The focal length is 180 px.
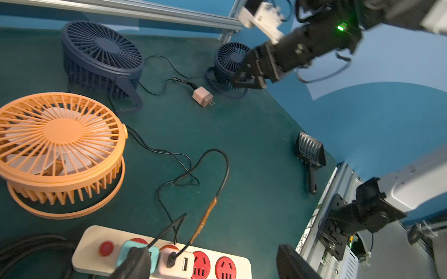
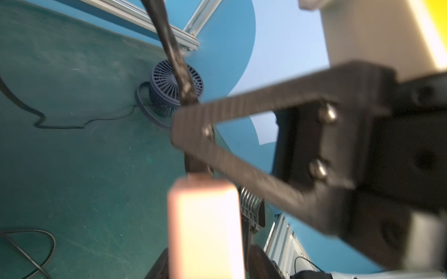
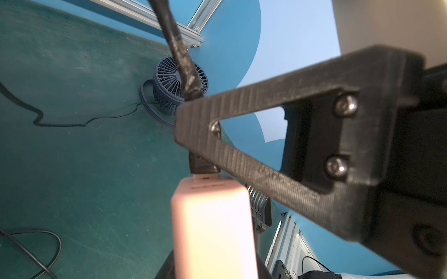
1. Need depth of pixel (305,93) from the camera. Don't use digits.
six centimetres
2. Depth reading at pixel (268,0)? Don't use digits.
fifty-one centimetres
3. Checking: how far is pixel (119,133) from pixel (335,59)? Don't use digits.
thirty-four centimetres
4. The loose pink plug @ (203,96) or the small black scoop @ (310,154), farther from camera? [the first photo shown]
the small black scoop
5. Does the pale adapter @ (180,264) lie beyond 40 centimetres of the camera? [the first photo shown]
no
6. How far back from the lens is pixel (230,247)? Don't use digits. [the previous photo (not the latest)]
six centimetres
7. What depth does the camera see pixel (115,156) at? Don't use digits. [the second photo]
thirty centimetres
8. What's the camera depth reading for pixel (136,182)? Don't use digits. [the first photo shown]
twenty-nine centimetres
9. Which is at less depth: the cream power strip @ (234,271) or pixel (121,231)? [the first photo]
pixel (121,231)
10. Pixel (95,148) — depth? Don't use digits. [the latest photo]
twenty-seven centimetres
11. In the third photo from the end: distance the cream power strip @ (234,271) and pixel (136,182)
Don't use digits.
twenty-one centimetres
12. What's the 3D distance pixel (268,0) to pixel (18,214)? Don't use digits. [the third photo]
sixty-four centimetres
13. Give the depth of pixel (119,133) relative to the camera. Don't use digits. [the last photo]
thirty-one centimetres
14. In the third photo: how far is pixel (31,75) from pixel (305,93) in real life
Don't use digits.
thirty-eight centimetres
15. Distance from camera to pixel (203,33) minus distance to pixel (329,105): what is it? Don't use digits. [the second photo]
fifty-four centimetres
